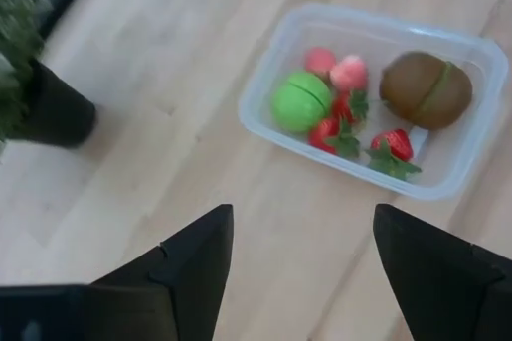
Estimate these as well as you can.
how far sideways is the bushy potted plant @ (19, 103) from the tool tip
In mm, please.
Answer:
Maybe 232 mm left.
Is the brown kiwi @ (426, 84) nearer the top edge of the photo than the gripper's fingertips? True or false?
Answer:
True.
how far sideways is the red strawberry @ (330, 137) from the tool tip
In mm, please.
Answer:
Maybe 32 mm right.
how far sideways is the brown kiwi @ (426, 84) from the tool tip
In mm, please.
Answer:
Maybe 95 mm right.
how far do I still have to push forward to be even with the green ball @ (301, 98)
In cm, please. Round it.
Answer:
I'd say 17 cm.
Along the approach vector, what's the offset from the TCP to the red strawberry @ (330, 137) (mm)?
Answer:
151 mm in the pointing direction.
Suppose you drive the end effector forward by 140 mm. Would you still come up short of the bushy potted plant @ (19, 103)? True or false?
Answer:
true
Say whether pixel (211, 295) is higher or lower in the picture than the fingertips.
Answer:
Pixel (211, 295) is lower in the picture.
